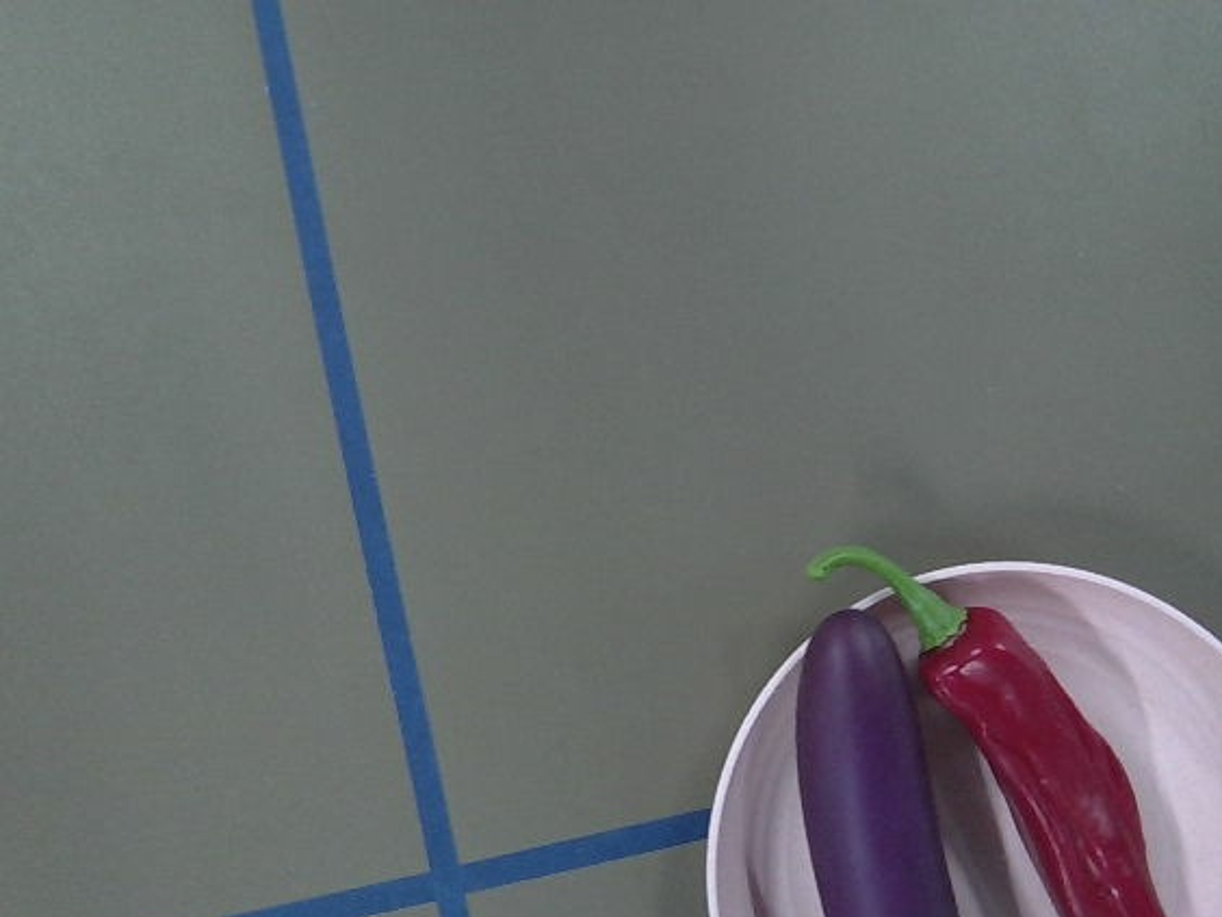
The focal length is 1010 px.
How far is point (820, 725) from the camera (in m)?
0.303
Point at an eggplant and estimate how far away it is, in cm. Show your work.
Location: (882, 883)
Opposite edges: (810, 849), (937, 820)
Size in pixels = sqrt((937 - 810)**2 + (849 - 820)**2) = 130 px
Actual size ~ 3.9 cm
Distance = focal length * actual size / size in pixels = 1010 * 3.9 / 130 = 30.3 cm
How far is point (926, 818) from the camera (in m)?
0.300
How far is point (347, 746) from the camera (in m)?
0.351
